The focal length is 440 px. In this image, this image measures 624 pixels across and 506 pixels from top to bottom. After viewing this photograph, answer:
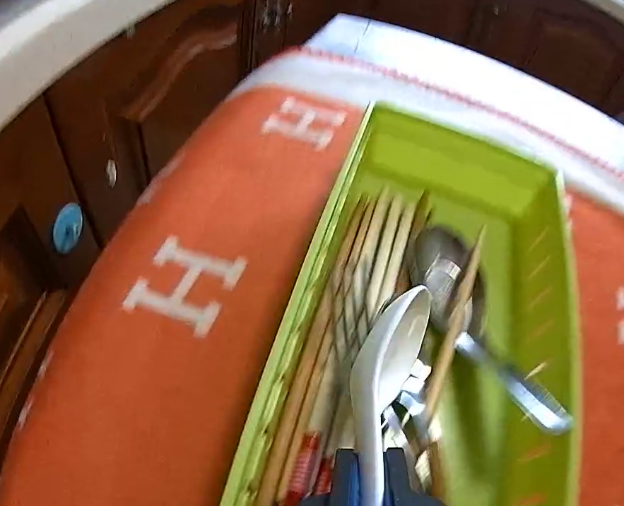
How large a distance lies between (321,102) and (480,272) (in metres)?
0.178

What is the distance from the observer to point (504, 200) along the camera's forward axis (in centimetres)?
25.3

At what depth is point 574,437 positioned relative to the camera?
12.6cm

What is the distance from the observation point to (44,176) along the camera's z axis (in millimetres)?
267

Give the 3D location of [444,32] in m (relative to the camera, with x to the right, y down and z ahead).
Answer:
(0.277, -0.522, 0.871)

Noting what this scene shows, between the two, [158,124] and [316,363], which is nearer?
[316,363]

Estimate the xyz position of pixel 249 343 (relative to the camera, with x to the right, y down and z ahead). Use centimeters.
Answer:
(-2.8, 3.9, 18.8)

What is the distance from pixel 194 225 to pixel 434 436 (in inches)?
6.23

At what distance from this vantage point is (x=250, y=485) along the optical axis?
12.7 centimetres

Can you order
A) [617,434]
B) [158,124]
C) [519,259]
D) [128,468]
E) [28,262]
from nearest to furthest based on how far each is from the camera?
1. [128,468]
2. [617,434]
3. [519,259]
4. [28,262]
5. [158,124]

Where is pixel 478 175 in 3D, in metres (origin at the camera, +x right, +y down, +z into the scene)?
(0.099, -0.051, 0.250)

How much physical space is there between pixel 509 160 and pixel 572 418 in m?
0.159

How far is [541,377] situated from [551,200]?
109 mm

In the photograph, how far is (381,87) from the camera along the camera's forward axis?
0.338 m

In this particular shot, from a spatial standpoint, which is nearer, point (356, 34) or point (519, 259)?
point (519, 259)

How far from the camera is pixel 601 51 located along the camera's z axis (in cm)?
75.2

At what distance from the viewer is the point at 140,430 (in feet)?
0.519

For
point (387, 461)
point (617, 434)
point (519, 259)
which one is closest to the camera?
point (387, 461)

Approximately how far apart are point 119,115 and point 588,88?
0.975 m

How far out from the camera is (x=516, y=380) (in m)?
0.158

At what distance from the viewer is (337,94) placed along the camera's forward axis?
0.321 metres

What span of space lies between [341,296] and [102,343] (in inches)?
4.46

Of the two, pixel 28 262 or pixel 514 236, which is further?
pixel 28 262
